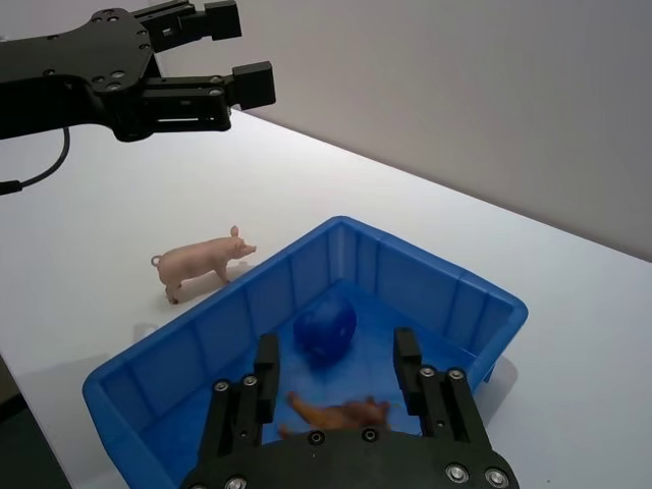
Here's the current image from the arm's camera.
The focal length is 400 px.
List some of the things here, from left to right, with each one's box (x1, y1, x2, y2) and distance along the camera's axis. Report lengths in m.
- blue plastic bin: [84, 217, 528, 489], 0.274 m
- pink toy pig: [151, 226, 257, 304], 0.364 m
- brown toy animal: [279, 392, 390, 439], 0.274 m
- blue ball: [293, 293, 357, 361], 0.309 m

